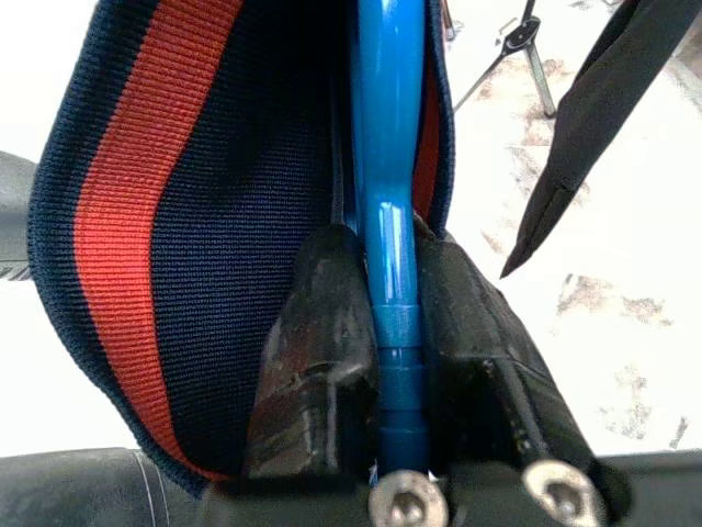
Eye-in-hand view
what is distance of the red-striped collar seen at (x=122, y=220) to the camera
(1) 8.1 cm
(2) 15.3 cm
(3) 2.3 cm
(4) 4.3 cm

(1)

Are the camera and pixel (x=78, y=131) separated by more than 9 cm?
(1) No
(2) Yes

(1)

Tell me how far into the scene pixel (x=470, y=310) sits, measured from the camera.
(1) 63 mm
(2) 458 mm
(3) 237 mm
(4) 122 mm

(1)

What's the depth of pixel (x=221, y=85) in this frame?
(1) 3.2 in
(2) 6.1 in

(1)

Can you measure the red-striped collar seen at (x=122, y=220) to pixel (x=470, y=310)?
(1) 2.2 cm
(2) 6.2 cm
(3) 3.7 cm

(2)

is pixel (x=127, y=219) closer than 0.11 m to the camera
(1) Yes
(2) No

(1)

